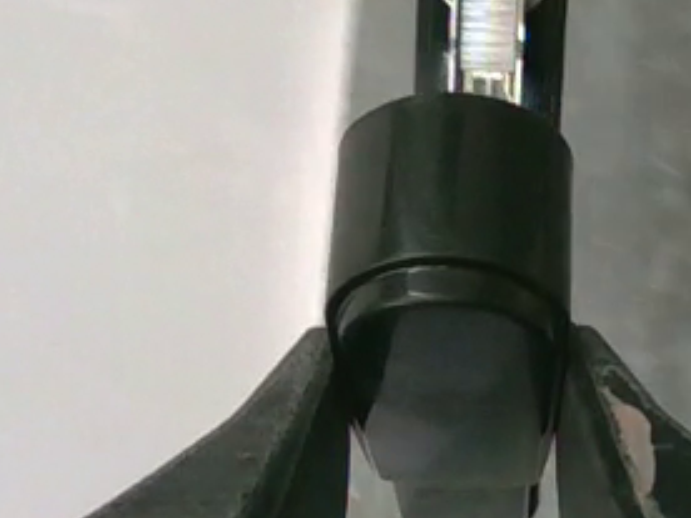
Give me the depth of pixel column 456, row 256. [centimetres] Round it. 11 cm
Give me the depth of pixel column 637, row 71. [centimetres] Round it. 35 cm
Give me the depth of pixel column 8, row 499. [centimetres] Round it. 58 cm
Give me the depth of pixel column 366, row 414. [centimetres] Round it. 12 cm
